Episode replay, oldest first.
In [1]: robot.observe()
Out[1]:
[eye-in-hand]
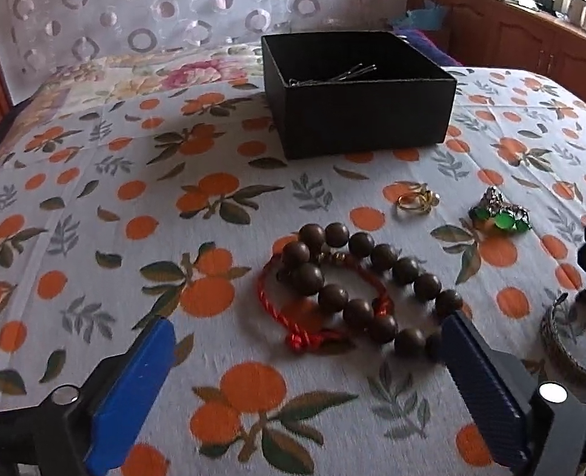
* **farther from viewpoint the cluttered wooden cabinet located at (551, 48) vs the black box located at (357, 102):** The cluttered wooden cabinet
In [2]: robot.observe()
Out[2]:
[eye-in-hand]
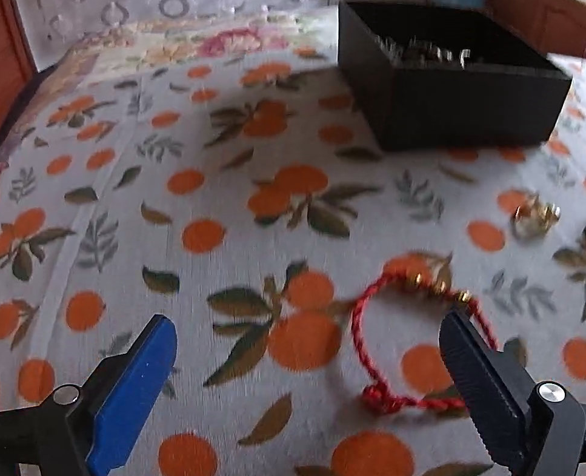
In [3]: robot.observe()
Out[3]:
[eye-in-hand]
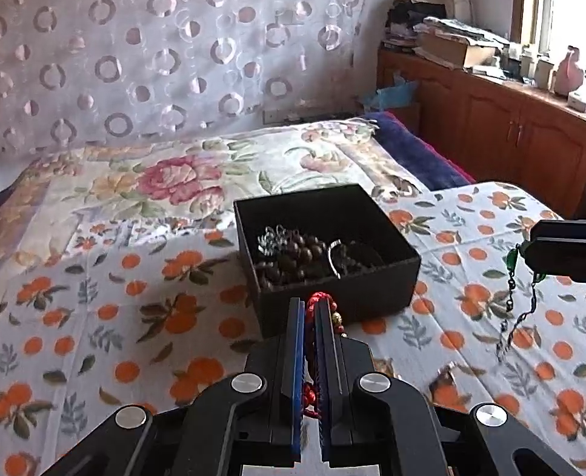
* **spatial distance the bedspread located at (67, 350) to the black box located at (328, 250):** 24 cm
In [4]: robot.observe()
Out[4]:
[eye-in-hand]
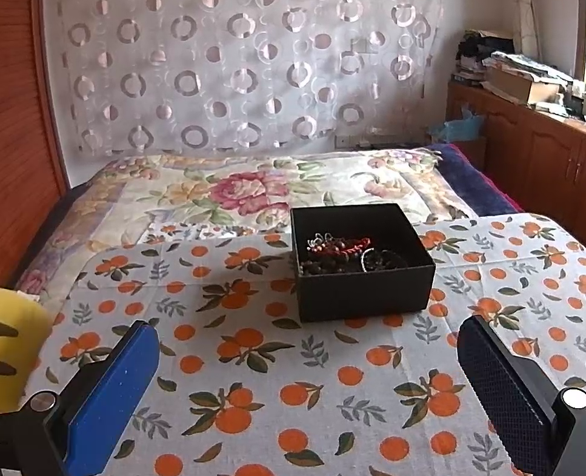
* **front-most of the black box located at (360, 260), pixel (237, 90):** The black box located at (360, 260)
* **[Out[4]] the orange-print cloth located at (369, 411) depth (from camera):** 26 cm
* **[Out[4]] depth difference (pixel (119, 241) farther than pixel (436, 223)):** 42 cm
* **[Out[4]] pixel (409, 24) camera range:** 187 cm
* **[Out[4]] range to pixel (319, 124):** 216 cm
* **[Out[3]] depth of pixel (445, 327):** 29 cm
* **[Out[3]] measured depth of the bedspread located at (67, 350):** 27 cm
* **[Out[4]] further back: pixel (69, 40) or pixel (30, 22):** Pixel (69, 40)
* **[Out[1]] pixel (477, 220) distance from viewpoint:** 22 cm
